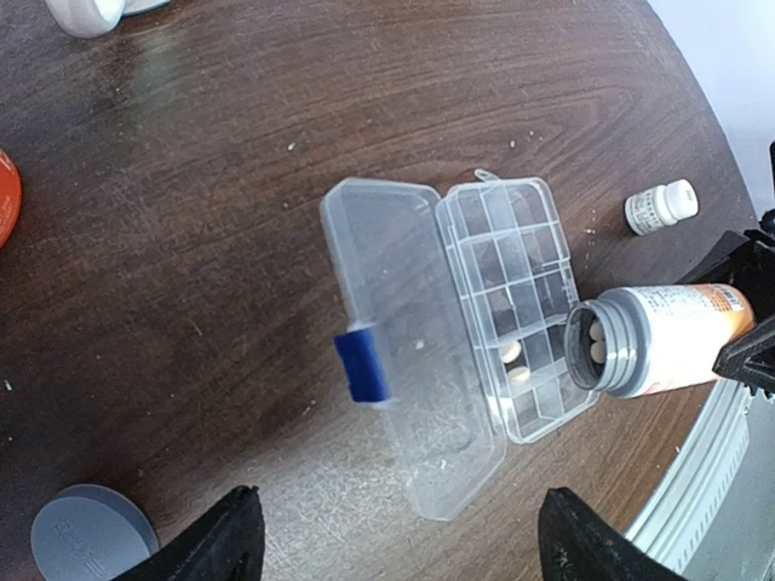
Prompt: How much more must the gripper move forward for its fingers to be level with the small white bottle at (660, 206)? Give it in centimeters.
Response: 17.9 cm

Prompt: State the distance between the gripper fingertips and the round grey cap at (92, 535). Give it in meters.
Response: 0.115 m

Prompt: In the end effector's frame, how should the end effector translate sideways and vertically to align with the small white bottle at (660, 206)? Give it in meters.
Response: right by 0.177 m, then up by 0.050 m

